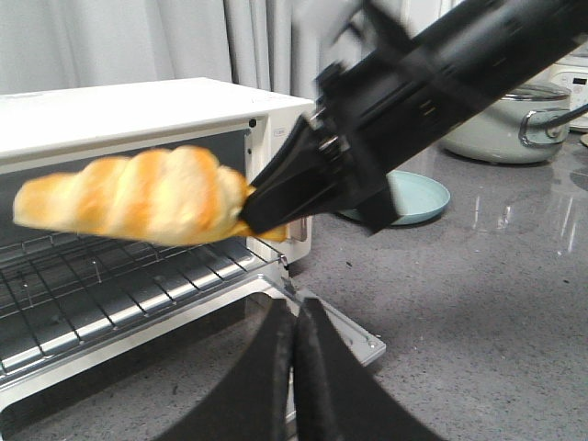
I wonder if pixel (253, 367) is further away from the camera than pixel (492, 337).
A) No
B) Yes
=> A
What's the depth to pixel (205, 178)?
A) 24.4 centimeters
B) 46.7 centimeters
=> A
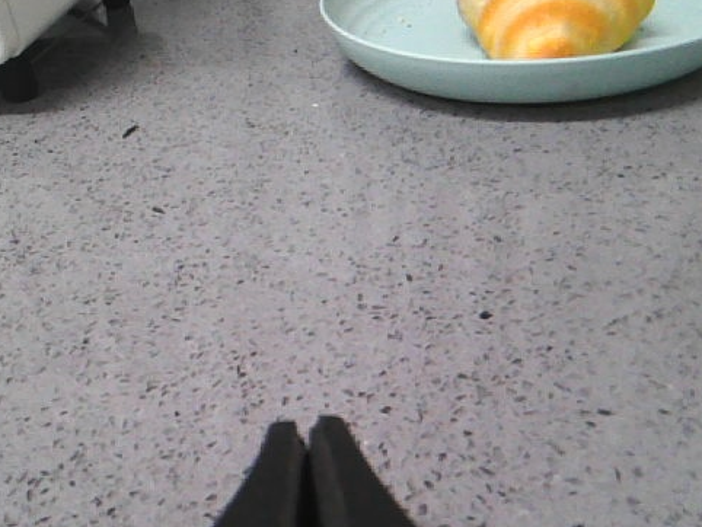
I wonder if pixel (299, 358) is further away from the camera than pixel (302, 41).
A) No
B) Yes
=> A
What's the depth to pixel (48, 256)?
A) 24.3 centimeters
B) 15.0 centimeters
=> A
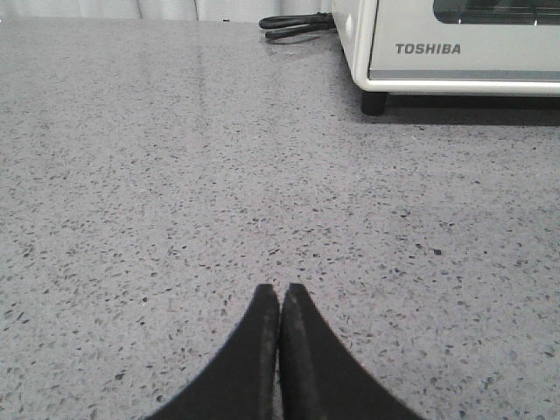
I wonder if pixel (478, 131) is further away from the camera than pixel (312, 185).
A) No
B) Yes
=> B
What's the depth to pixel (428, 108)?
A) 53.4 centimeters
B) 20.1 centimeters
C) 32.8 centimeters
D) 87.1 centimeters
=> C
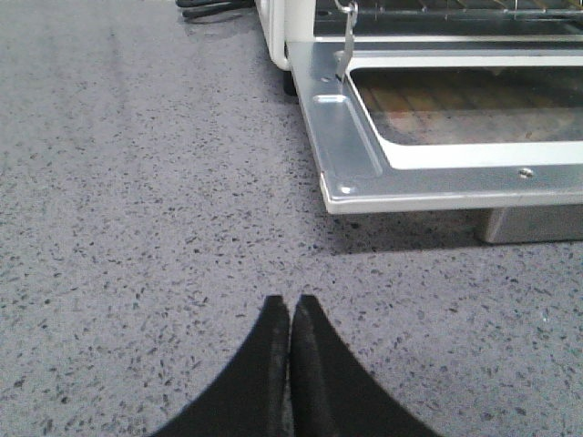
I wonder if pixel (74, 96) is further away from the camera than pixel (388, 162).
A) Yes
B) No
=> A
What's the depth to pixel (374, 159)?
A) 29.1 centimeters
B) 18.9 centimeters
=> B
